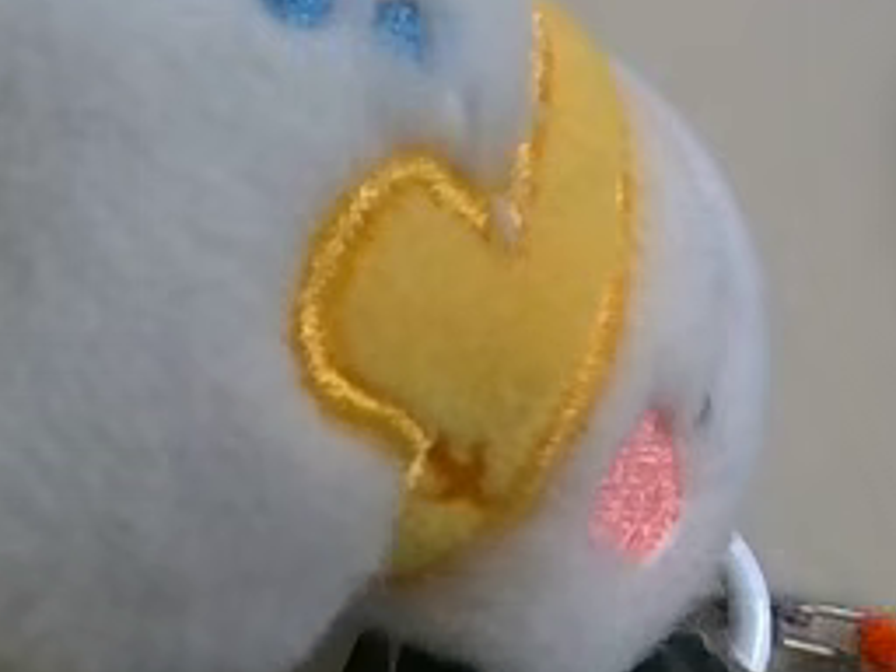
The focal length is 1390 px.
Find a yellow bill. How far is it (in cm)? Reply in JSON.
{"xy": [481, 320], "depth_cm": 6.9}
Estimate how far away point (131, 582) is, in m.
0.064
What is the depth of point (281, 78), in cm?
6.4
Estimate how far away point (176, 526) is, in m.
0.063
